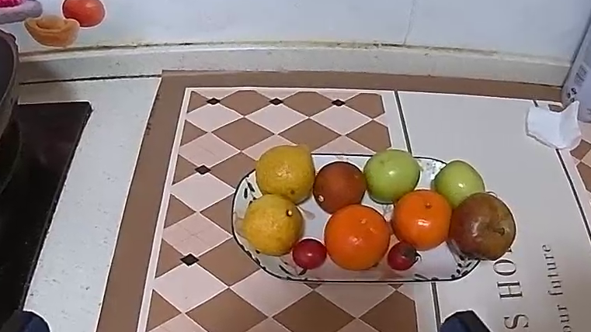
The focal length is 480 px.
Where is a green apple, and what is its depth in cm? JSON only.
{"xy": [391, 171], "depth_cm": 47.8}
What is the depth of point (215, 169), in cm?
56.9
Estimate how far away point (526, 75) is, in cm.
64.0
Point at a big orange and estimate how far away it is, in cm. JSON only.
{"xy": [356, 231], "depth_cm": 43.8}
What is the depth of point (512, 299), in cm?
43.6
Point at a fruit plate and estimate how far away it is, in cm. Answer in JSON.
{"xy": [439, 266], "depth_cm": 45.2}
